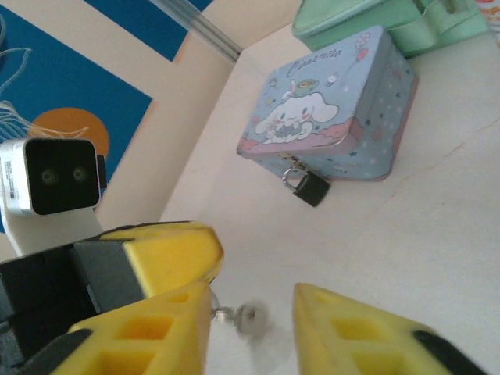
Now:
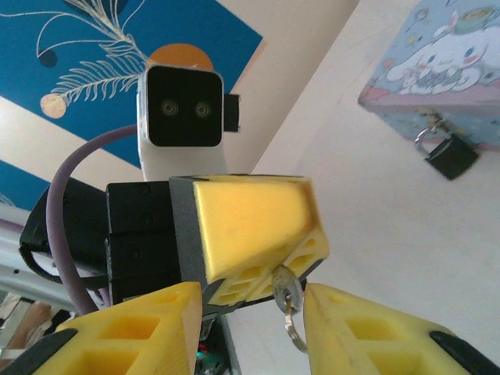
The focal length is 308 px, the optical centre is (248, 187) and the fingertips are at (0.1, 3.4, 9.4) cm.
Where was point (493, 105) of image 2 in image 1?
[324, 148]
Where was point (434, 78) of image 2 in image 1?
[286, 130]
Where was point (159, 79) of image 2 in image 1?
[36, 151]
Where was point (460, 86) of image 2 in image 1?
[302, 135]
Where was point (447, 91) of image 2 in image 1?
[294, 139]
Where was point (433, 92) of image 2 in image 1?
[286, 141]
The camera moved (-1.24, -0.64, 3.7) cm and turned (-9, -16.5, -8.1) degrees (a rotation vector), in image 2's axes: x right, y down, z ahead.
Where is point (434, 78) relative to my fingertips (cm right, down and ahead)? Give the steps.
Match in image 1: (286, 130)
Lens distortion: small, but there's too little parallax to triangulate reliably
Depth ≈ 24.8 cm
Right of the camera ≈ 15.2 cm
Down from the camera ≈ -8.9 cm
Offset = (right, down, depth) - fingertips = (15.2, -8.9, 24.8) - (0.1, 3.4, 9.4) = (15.1, -12.3, 15.4) cm
Is that point where the fingertips would close? no
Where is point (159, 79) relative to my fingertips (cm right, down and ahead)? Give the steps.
Match in image 1: (36, 151)
Lens distortion: too large to triangulate
Depth ≈ 15.3 cm
Right of the camera = (x - centre x) × depth / focal length = (159 - 248) × 15.3 / 308 = -4.4 cm
Down from the camera = (y - centre y) × depth / focal length = (79 - 187) × 15.3 / 308 = -5.4 cm
Offset = (right, down, depth) - fingertips = (-4.4, -5.4, 15.3) - (0.1, 3.4, 9.4) = (-4.5, -8.8, 5.9) cm
Is that point where the fingertips would close? no
